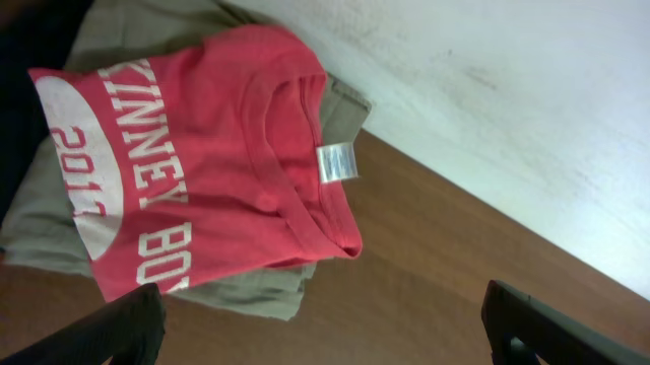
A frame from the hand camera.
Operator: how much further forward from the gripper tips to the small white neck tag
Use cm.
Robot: Roughly 21.8 centimeters.
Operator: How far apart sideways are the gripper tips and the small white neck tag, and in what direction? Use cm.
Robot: Right by 1.1 centimeters.
